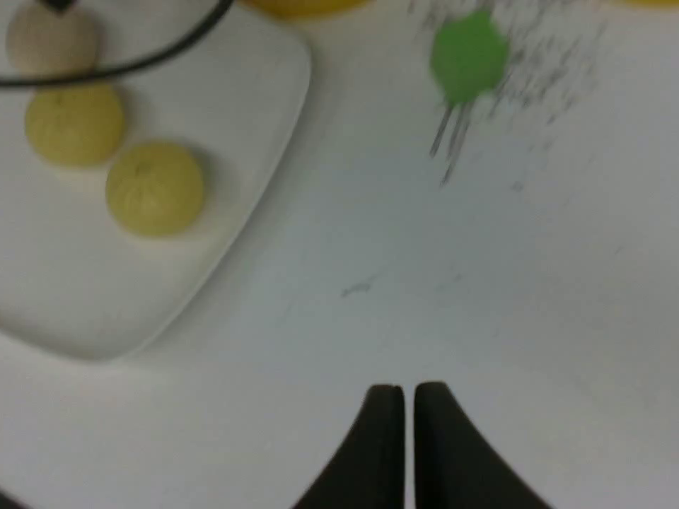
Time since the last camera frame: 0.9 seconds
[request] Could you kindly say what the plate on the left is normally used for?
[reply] A plate is normally used for holding or serving food.
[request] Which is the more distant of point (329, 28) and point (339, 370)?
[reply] That's point (329, 28).
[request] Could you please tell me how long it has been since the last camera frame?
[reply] 0.9 seconds
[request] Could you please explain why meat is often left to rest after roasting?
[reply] Resting helps the meat keep more of its juices when it is cut.
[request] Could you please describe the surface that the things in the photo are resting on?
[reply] They are on a flat, whitish surface with some dark marks on it.
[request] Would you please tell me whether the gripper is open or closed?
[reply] Closed, or very nearly so
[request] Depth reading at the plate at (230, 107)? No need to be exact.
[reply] Close to 396mm.
